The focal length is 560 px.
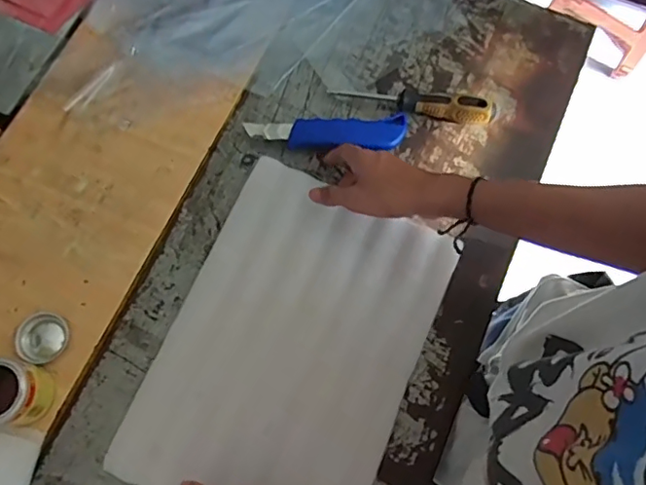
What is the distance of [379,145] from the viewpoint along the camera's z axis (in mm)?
615

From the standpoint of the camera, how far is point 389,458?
0.529m

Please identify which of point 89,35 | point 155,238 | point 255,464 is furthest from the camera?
point 89,35

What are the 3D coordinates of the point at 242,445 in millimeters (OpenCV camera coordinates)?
(-77, 194, 531)

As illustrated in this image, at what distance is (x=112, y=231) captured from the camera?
584mm

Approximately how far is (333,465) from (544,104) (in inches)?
17.89

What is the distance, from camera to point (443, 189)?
1.581 feet

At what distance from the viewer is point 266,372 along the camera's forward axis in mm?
560

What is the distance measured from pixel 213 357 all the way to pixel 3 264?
0.237 meters

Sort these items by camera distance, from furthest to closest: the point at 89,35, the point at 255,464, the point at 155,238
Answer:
the point at 89,35, the point at 155,238, the point at 255,464

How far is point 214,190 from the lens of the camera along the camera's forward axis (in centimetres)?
60.5

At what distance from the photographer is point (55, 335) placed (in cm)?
55.1

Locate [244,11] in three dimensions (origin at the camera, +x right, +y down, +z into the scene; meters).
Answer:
(-0.092, -0.273, 0.657)

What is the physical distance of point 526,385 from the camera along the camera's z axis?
357mm

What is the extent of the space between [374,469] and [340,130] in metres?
0.346

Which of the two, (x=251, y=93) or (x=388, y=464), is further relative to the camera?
(x=251, y=93)

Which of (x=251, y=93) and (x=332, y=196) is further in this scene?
(x=251, y=93)

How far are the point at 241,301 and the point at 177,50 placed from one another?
1.004 ft

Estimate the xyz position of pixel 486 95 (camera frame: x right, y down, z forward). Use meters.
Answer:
(0.188, -0.168, 0.638)

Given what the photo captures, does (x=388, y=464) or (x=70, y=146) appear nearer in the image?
(x=388, y=464)

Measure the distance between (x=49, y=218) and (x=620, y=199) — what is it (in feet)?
1.764

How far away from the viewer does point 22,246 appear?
1.890 ft

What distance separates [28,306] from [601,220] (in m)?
0.533
